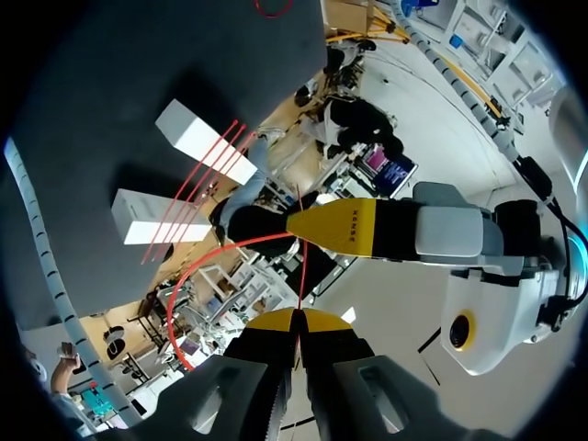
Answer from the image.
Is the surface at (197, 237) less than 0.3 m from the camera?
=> no
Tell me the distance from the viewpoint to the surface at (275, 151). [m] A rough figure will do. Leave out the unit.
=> 2.3
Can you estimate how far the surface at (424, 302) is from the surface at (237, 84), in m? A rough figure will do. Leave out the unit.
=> 2.6
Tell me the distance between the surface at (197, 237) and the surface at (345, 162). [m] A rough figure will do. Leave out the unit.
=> 1.8
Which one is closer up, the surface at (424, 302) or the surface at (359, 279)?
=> surface at (424, 302)
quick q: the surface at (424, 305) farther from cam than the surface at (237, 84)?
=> yes
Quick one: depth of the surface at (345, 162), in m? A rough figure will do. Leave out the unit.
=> 1.9
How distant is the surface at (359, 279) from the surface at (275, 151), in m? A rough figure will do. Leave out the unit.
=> 3.9
